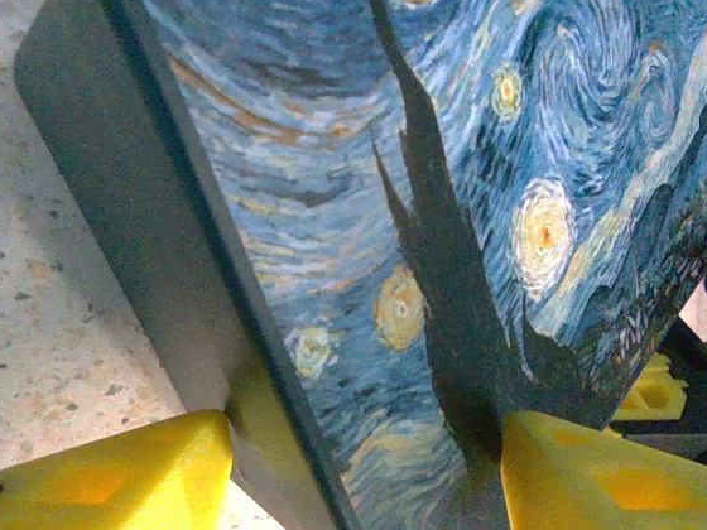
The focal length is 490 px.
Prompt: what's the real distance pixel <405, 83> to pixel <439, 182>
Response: Roughly 1.5 cm.

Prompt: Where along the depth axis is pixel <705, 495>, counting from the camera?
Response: Depth: 6.2 cm.

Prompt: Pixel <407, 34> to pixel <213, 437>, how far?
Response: I'd say 7.1 cm.

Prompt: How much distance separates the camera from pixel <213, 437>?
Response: Roughly 8.5 cm.

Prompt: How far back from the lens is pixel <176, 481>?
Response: Looks like 7.0 cm.

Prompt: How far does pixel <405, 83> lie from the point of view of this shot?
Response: The camera is 6.6 cm from pixel <405, 83>.

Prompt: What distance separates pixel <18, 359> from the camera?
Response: I'd say 10.5 cm.

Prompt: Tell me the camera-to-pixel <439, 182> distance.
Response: That's 7.3 cm.

